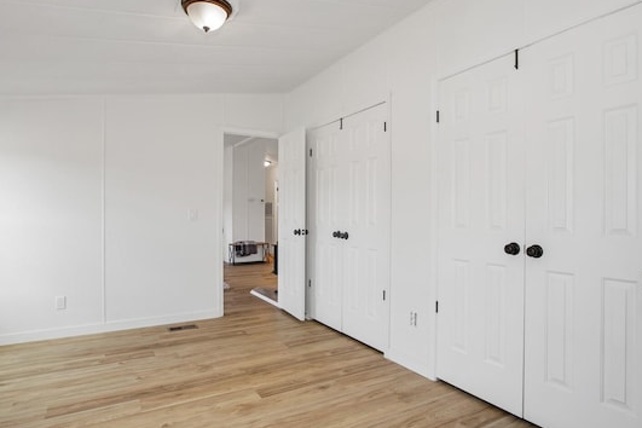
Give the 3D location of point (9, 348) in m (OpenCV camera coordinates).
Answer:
(-2.81, 1.21, 3.42)

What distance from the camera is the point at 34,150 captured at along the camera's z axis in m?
3.61

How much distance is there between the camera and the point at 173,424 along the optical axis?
7.23ft

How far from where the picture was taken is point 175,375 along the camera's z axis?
2871 millimetres

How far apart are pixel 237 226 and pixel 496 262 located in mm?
6920

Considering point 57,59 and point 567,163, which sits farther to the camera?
point 57,59

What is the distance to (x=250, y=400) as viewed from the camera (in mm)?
2491

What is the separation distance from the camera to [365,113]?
345cm

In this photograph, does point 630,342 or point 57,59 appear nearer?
point 630,342

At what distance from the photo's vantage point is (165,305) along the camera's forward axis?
417 cm

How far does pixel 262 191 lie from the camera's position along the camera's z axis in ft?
29.3

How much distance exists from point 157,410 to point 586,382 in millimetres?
2367

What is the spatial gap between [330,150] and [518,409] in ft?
8.73

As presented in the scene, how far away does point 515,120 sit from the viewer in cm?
222

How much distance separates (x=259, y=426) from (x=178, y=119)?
326 centimetres

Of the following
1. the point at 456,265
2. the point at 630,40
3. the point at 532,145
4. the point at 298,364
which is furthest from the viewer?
the point at 298,364

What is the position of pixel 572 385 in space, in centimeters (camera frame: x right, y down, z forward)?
(126, 86, 201)

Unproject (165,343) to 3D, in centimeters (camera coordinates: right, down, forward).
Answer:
(-144, 120, 354)

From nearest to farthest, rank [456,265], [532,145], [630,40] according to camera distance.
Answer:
[630,40] → [532,145] → [456,265]

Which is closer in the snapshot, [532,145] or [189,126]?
[532,145]

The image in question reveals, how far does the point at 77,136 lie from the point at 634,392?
181 inches

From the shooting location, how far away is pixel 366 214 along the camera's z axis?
137 inches

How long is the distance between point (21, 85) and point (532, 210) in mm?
4103
